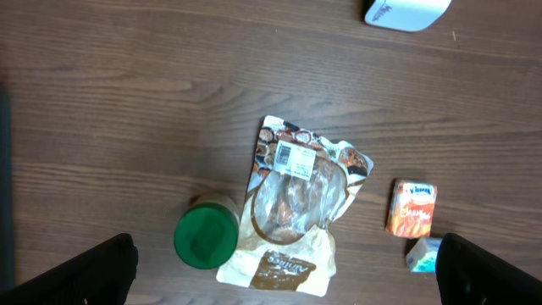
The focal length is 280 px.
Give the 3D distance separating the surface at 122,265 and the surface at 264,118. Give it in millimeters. 275
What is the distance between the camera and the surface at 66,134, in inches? 13.5
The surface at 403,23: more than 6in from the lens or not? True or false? true
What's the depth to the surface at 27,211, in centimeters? 34.1
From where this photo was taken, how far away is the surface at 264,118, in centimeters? 34.9
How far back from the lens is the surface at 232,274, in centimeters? 34.4
